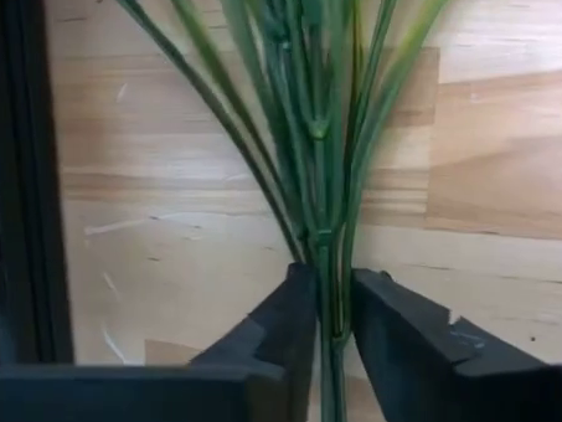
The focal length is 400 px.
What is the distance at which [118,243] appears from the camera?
130mm

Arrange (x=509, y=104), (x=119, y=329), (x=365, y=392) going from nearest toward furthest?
(x=509, y=104) < (x=365, y=392) < (x=119, y=329)

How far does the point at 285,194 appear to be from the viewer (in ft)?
0.339

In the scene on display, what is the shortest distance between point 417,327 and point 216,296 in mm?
68

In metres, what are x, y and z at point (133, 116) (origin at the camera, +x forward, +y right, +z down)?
(0.120, -0.043, -0.028)

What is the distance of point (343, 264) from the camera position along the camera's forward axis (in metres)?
0.101

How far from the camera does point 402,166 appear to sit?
9.7 centimetres

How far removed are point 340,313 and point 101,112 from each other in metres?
0.092

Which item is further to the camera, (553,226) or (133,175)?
(133,175)

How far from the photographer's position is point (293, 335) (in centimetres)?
6.7

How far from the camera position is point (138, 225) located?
12.6 cm

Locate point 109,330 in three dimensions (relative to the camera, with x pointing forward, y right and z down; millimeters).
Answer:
(138, -57, 40)

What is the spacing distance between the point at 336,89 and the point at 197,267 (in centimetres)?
6.5

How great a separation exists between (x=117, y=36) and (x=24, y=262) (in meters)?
0.072

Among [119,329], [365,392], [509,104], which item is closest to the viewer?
[509,104]

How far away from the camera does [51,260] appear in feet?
0.429

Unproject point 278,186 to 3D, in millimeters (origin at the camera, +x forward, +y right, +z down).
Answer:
(106, 0, -6)

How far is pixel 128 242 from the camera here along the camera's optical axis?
0.129m

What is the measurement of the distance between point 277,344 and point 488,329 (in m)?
0.062

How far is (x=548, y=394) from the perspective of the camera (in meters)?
0.035

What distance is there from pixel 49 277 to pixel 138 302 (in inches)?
1.12

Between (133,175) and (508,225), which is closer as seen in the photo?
(508,225)
